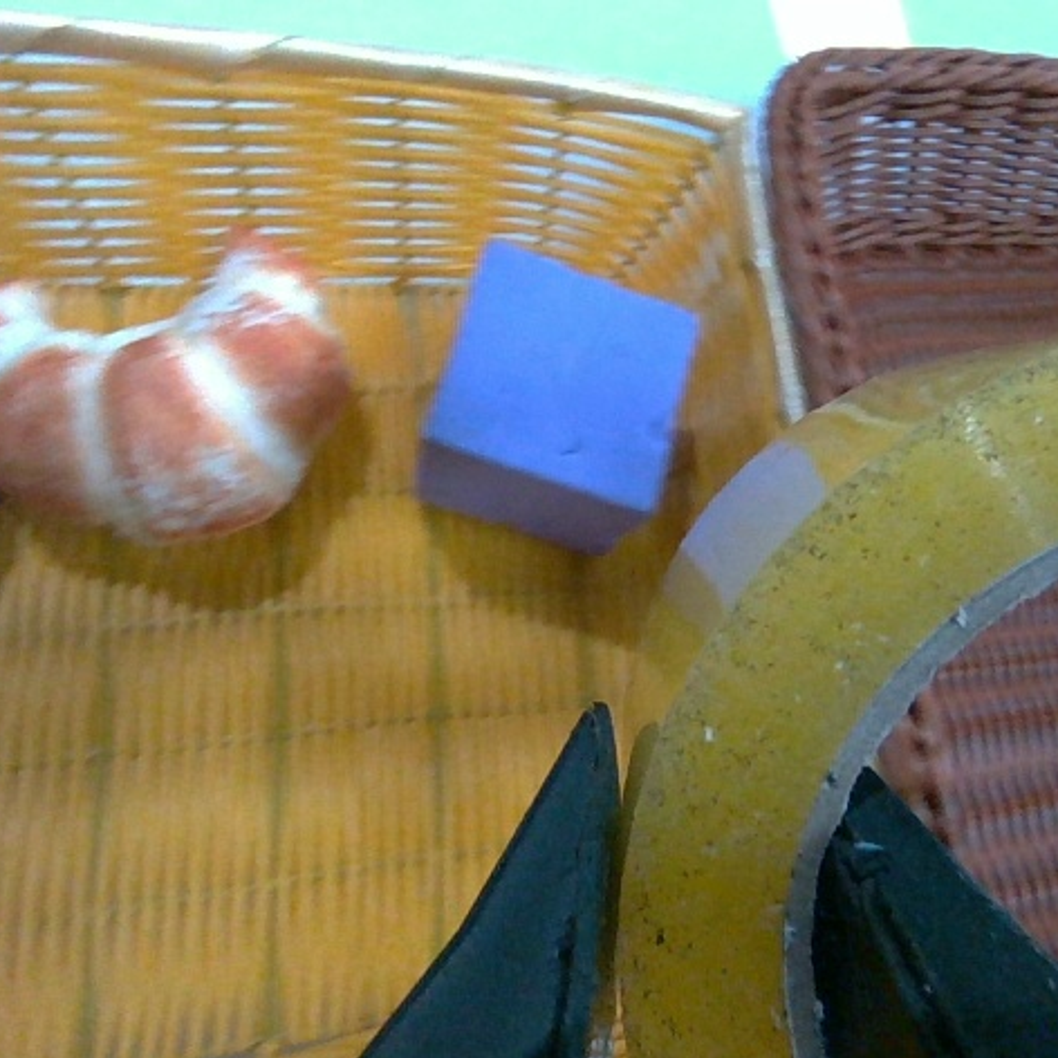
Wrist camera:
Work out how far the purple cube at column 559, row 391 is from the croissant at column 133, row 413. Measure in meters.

The distance is about 0.10 m.

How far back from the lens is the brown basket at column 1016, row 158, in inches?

The brown basket at column 1016, row 158 sits about 13 in away.

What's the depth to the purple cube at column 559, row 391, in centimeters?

It's about 23 cm away.

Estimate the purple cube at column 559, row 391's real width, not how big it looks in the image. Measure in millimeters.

About 60 mm, judging by the image.

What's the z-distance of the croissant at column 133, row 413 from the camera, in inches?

The croissant at column 133, row 413 sits about 8 in away.

